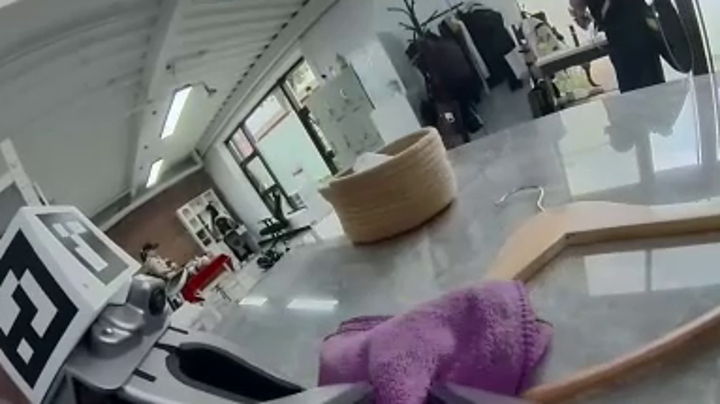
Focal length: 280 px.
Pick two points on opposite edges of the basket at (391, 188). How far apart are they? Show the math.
Real span ≈ 15.4 cm
Edges: (337, 213), (449, 164)
Span in pixels = √((449 - 337)² + (213 - 164)²) = 122 px
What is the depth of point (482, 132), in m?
2.522
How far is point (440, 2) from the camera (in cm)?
230.5
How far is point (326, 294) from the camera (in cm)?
32.3
